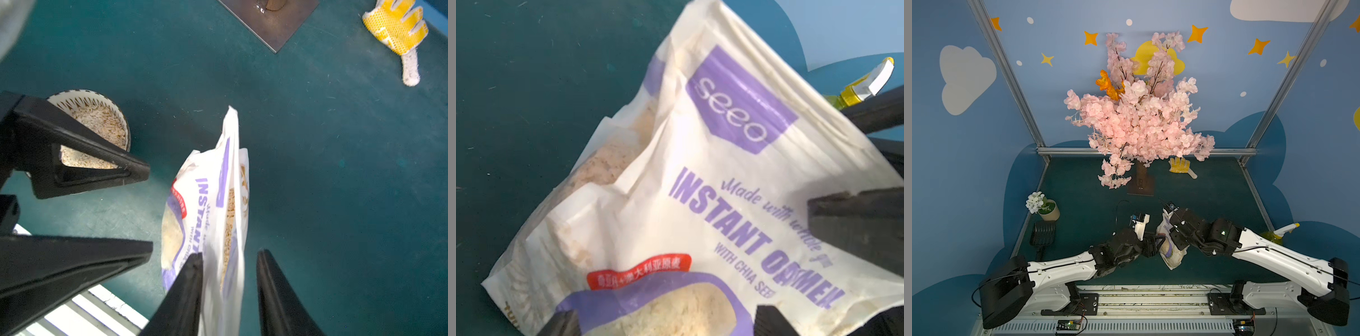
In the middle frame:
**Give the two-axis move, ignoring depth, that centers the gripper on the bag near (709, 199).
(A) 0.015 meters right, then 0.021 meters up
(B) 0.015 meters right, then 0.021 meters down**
A

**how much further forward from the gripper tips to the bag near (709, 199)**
0.026 meters

